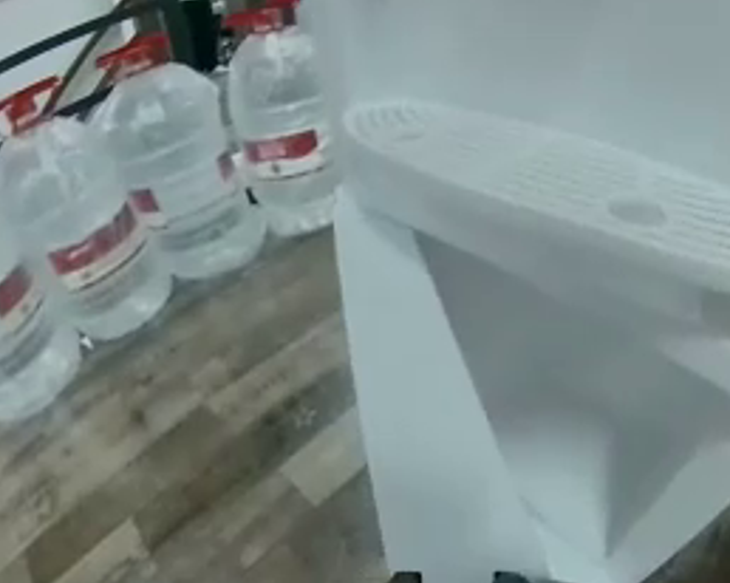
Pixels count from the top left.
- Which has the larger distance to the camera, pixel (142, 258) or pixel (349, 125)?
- Pixel (142, 258).
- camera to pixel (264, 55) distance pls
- 35.8 in.
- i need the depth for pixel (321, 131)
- 40.0 in.
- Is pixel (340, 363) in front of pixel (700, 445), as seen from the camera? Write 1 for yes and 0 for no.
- 0
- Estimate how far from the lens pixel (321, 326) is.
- 32.4 in.
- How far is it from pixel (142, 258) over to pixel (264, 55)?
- 20.0 in.
